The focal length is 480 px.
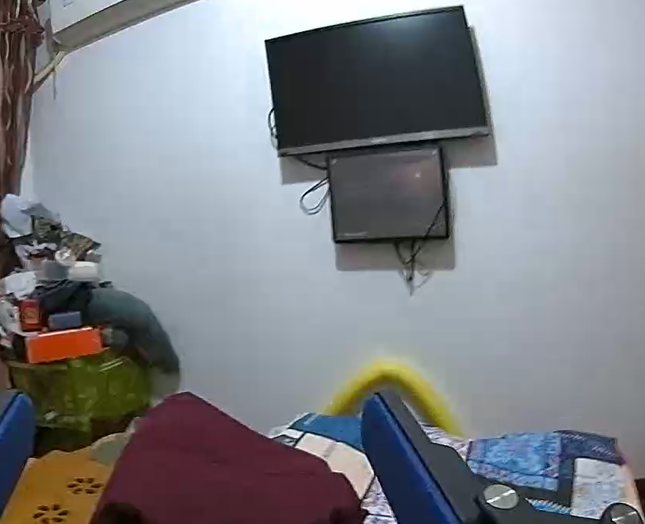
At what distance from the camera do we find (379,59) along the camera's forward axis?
1.51 meters

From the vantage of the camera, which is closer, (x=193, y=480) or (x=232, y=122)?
(x=193, y=480)

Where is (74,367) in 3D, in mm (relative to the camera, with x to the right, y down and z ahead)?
(-871, 383, 1527)

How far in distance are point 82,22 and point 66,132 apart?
0.55m

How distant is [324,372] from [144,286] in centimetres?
83.2

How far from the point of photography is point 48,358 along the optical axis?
146.9 centimetres

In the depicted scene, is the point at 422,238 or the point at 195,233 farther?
the point at 195,233

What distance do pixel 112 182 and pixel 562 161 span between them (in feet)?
5.85

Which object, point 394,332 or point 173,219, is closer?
point 394,332

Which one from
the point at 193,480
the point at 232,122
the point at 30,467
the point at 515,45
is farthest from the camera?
the point at 232,122

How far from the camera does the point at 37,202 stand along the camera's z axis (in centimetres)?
196.7

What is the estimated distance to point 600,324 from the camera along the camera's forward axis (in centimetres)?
143.9

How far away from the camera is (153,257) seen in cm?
189.9

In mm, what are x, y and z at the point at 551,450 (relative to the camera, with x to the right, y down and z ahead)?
(479, 357, 834)

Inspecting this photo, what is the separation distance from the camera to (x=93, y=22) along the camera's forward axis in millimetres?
1821

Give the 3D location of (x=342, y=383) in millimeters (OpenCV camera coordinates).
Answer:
(83, 434, 1718)

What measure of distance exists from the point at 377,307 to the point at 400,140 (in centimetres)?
56.3

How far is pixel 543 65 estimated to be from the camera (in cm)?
141.2

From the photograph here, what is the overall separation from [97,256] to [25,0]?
56.01 inches

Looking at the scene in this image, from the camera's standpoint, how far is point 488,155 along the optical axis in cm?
150.6

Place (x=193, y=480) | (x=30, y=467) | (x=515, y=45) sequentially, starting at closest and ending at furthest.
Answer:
(x=193, y=480) < (x=30, y=467) < (x=515, y=45)

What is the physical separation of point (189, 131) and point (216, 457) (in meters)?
1.55

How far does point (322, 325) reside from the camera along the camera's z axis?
1.73m
